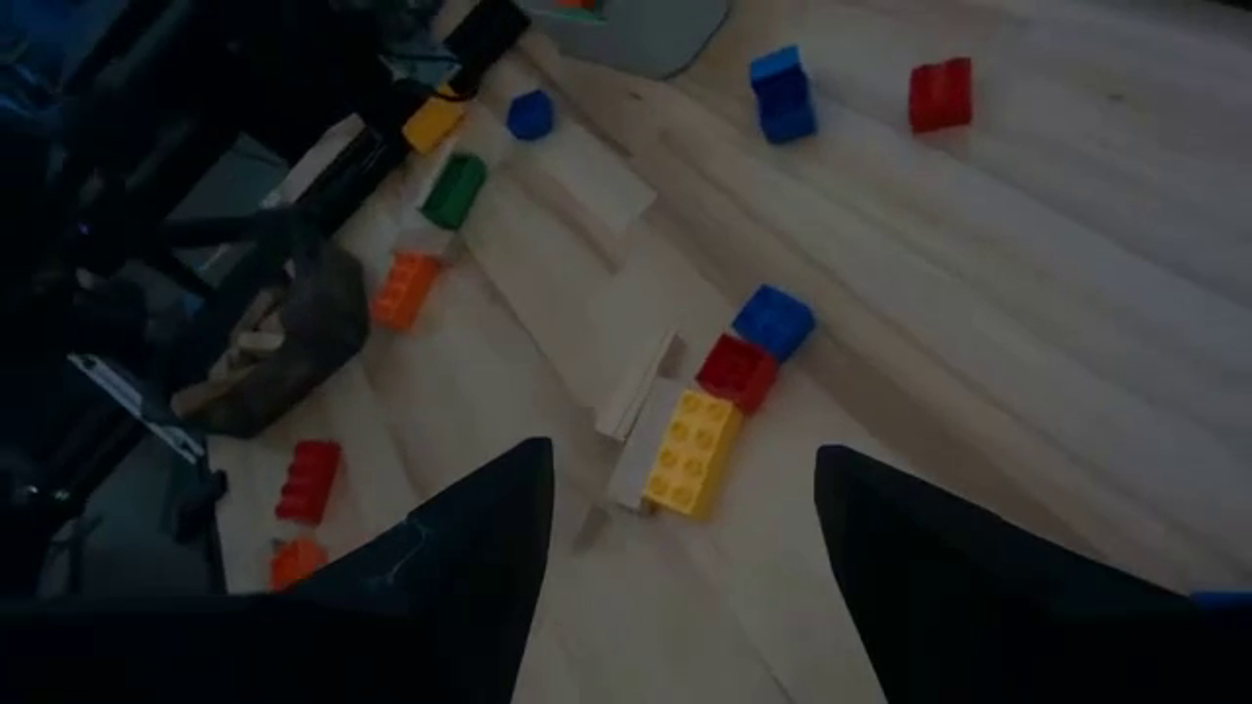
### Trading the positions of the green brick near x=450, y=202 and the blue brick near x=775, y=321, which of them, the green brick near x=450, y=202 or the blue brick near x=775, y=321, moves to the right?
The green brick.

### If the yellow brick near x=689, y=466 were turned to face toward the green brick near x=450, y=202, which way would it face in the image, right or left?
Left.

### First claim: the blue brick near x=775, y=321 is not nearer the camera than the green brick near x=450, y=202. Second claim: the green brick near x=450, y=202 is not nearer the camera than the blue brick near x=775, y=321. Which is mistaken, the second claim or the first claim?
The first claim.

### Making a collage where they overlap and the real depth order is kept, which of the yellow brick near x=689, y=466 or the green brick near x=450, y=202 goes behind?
The green brick.

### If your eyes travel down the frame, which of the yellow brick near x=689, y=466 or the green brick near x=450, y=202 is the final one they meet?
The yellow brick.

